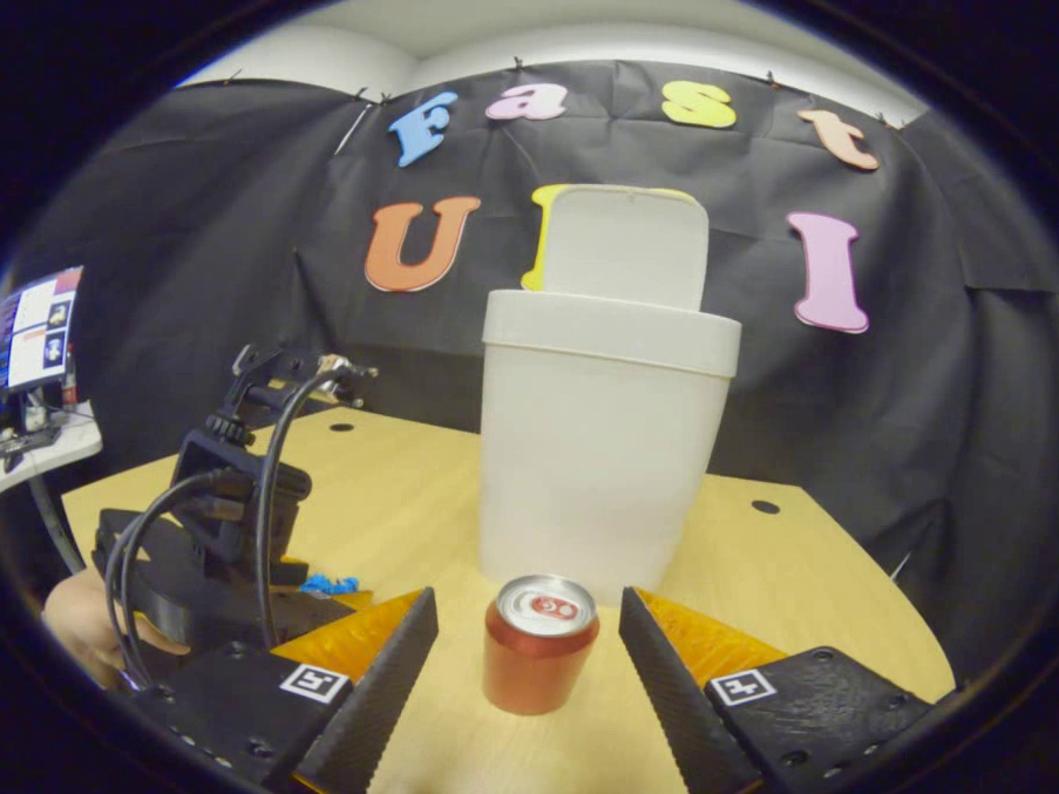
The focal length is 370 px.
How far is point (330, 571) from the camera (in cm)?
31.3
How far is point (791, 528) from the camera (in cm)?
48.5
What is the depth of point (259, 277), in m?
0.71
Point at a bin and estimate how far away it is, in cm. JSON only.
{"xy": [603, 440], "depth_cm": 27.6}
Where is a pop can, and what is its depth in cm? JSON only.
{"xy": [540, 643], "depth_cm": 16.0}
